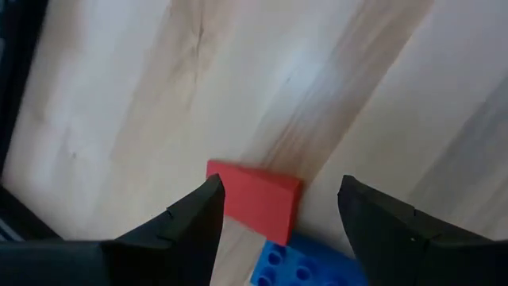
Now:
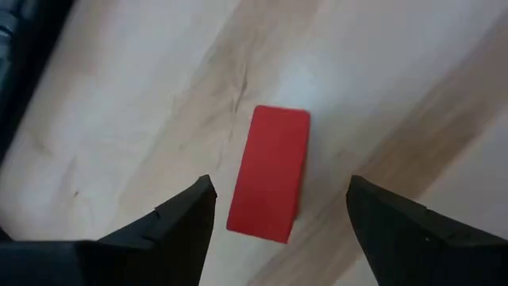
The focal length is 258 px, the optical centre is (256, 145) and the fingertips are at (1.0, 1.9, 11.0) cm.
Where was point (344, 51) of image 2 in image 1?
out of view
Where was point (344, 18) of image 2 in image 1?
out of view
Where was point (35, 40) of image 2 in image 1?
[22, 18]
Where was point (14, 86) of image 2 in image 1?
[11, 63]
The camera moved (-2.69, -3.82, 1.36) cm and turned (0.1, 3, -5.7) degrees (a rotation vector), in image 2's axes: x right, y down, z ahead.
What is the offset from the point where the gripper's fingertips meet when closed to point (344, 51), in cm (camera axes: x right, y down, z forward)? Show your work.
Same point in image 1: out of view, so can't triangulate
Estimated depth ≈ 12.0 cm
Right of the camera = (x - centre x) * depth / focal length = (344 - 256) * 12.0 / 258 = 4.1 cm
Down from the camera = (y - centre y) * depth / focal length = (51 - 145) * 12.0 / 258 = -4.4 cm
Offset = (right, down, depth) - fingertips = (4.1, -4.4, 12.0) - (1.0, 1.9, 11.0) = (3.1, -6.3, 1.0) cm
Is that point where the fingertips would close? no
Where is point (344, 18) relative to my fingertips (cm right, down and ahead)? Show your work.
Same point in image 1: out of view, so can't triangulate
Estimated depth ≈ 11.9 cm
Right of the camera = (x - centre x) * depth / focal length = (344 - 256) * 11.9 / 258 = 4.1 cm
Down from the camera = (y - centre y) * depth / focal length = (18 - 145) * 11.9 / 258 = -5.9 cm
Offset = (right, down, depth) - fingertips = (4.1, -5.9, 11.9) - (1.0, 1.9, 11.0) = (3.1, -7.8, 0.9) cm
Is that point where the fingertips would close? no
